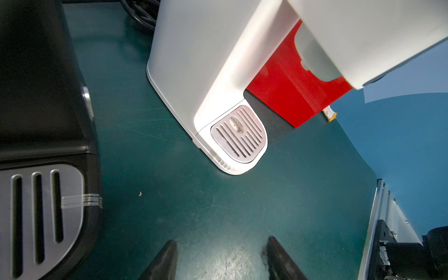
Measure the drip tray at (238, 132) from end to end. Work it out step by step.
Real span ≈ 6.7 cm
Endpoints: (226, 115), (256, 155)
Apparent span = √((256 − 226)² + (155 − 115)²) = 50 px
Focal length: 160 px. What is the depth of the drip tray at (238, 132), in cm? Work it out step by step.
Distance = focal length × real span / apparent span = 160 × 6.7 / 50 = 21.4 cm
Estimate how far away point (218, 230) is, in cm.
17.5
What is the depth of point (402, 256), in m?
0.30
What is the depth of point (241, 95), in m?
0.24
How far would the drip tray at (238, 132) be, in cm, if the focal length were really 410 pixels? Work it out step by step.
Distance = focal length × real span / apparent span = 410 × 6.7 / 50 = 54.9 cm
